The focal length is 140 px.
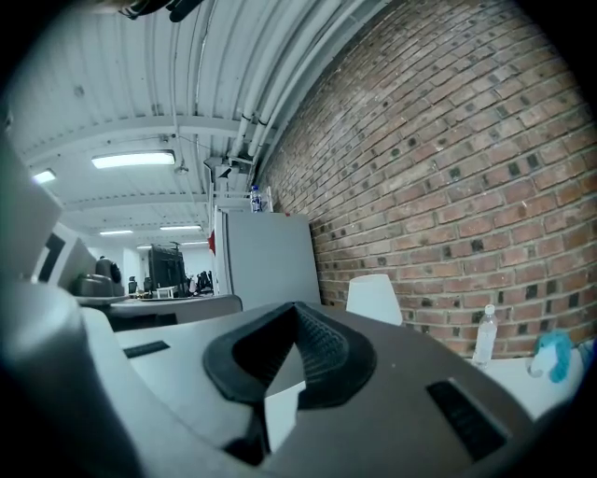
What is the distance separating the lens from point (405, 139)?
15.99 inches

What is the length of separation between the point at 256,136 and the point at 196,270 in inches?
171.13

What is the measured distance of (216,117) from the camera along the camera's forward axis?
48.99 inches

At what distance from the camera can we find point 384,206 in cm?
52.3

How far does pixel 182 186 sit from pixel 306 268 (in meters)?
3.051

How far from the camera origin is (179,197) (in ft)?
8.311

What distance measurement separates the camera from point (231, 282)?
0.594 meters

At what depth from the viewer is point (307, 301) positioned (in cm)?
75.3

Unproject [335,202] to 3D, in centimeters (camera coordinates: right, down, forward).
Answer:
(22.0, -17.4, 76.8)

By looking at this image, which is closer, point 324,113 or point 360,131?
point 360,131

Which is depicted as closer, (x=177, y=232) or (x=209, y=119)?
(x=209, y=119)

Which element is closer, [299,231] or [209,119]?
[299,231]

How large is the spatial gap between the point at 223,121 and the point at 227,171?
1.972 ft

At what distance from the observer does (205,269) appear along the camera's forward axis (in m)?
3.994

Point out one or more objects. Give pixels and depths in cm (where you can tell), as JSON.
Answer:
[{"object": "lamp", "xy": [373, 297], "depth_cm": 40.4}, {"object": "bottle", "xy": [484, 335]}]

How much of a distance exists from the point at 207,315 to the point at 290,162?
4.280 feet

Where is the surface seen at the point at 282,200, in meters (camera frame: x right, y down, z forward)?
(-0.140, -0.325, 1.371)

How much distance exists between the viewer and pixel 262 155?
1.863 metres
